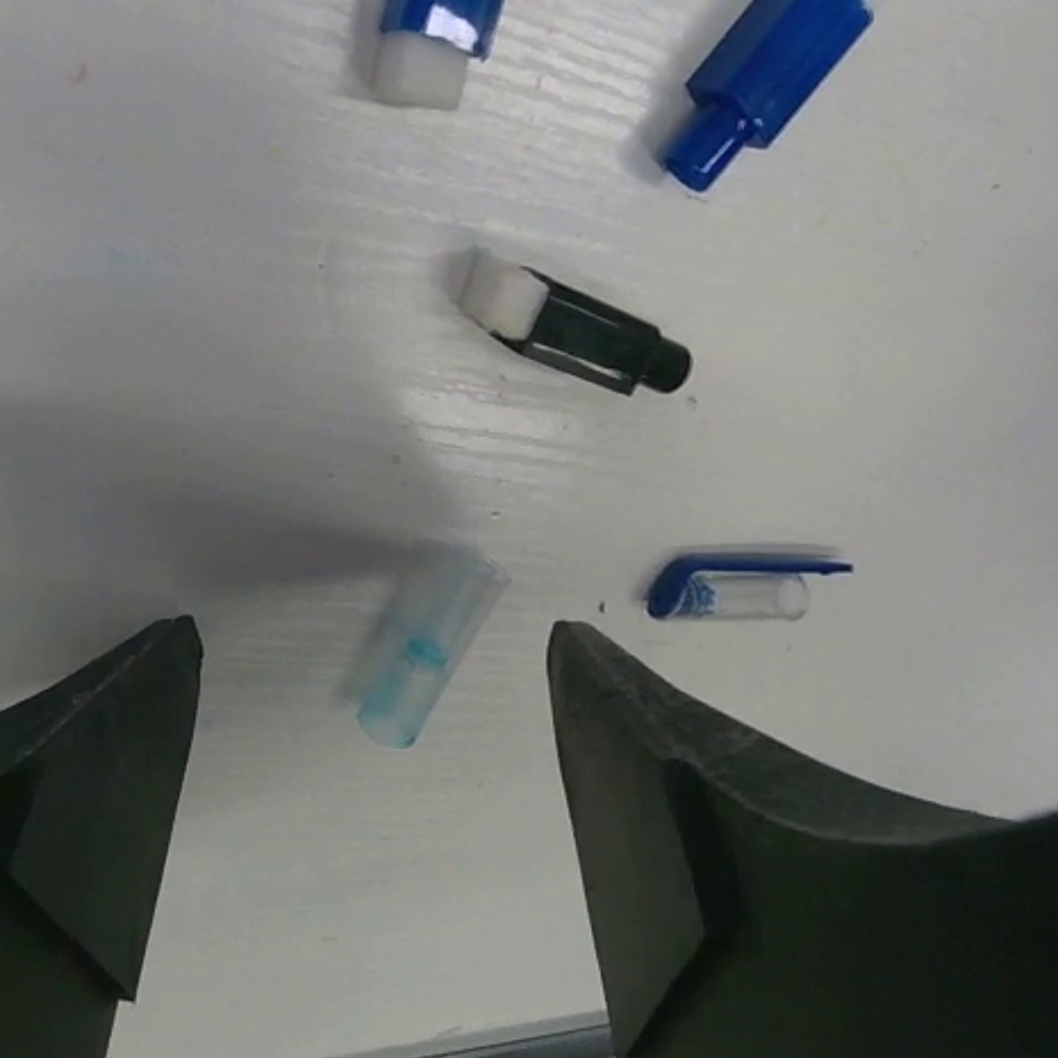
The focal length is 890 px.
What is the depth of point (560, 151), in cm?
13.3
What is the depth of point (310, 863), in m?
0.186
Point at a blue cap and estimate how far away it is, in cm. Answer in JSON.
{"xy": [777, 55], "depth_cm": 12.7}
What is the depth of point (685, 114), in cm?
13.7
